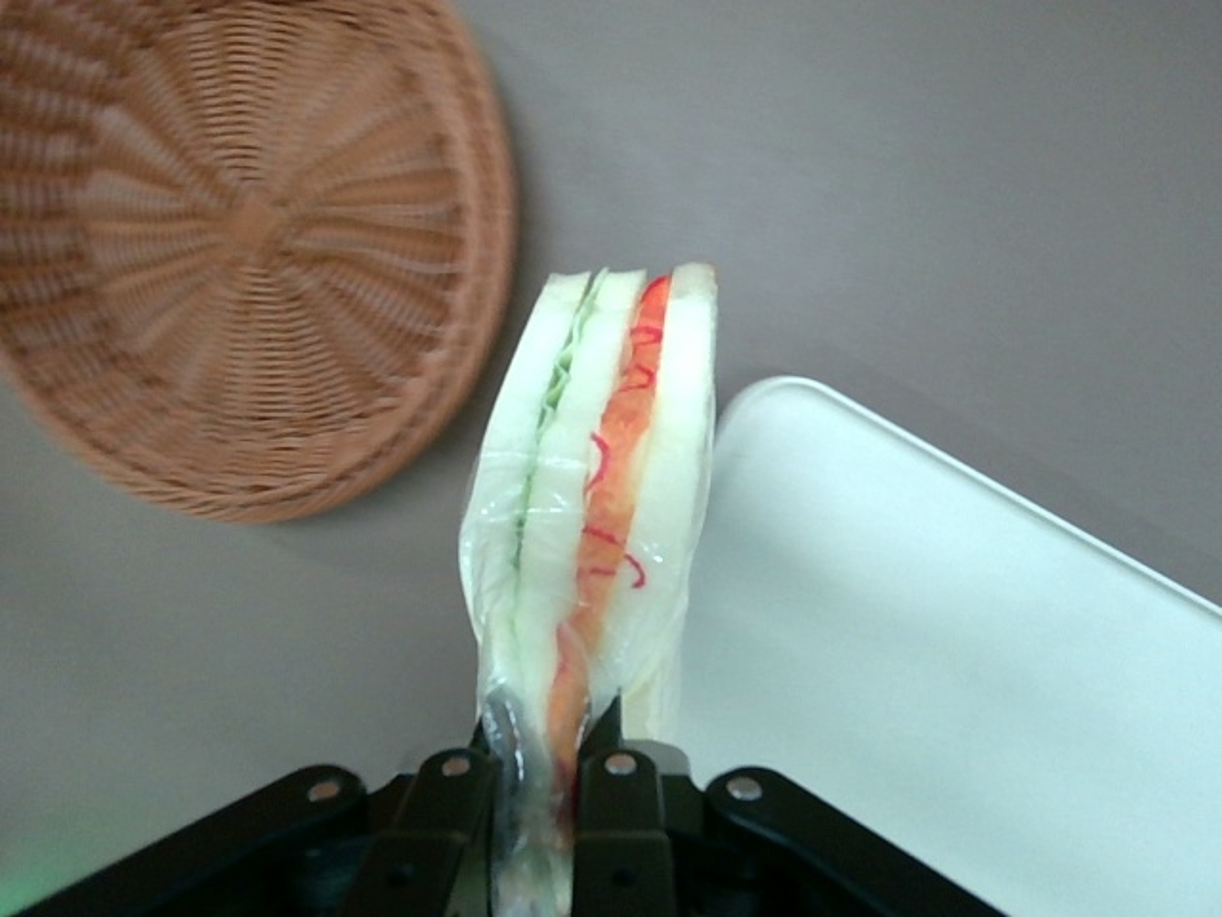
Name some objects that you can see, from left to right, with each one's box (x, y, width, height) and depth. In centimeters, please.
brown wicker basket: [0, 0, 516, 522], 38.4 cm
white tray: [680, 378, 542, 539], 37.8 cm

